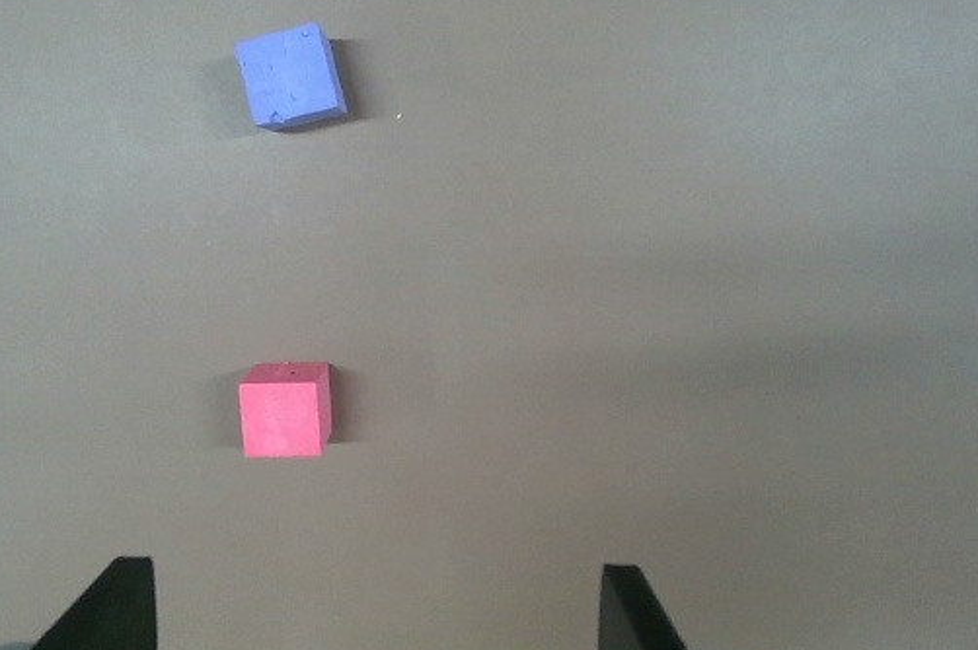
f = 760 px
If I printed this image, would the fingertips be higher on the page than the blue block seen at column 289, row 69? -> nope
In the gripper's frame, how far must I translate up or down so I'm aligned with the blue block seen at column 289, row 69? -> 20.7 cm up
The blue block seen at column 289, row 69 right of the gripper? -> nope
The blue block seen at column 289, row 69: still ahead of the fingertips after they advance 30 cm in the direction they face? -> yep
